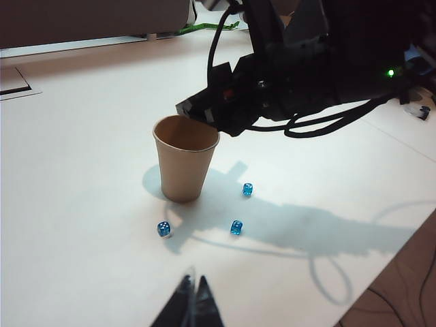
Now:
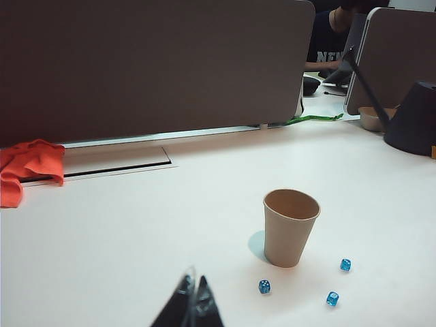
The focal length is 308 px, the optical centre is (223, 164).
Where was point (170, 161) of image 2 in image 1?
[29, 87]
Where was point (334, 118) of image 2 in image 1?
[230, 26]
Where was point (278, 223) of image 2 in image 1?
[173, 157]
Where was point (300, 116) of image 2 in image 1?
[194, 24]
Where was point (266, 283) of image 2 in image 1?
[166, 225]
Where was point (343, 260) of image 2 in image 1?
[245, 185]
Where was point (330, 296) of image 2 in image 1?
[234, 224]
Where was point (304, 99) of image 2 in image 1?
[196, 3]
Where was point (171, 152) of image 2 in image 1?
[29, 74]
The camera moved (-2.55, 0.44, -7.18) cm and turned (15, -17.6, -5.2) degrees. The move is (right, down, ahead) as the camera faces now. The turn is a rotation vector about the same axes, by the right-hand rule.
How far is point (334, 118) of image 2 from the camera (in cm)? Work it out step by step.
Same point in image 1: (230, 26)
Lens distortion: small
Corrected for the turn = (230, 26) rotated by (-15, 17.6, 5.2) degrees = (333, 115)
Parallax in y = 115 - 118 = -3 px, too small to triangulate
Depth ≈ 103.1 cm
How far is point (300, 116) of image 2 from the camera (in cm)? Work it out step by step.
Same point in image 1: (194, 24)
Lens distortion: small
Corrected for the turn = (194, 24) rotated by (-15, 17.6, 5.2) degrees = (297, 113)
Parallax in x = 297 - 300 = -3 px, too small to triangulate
Depth ≈ 101.0 cm
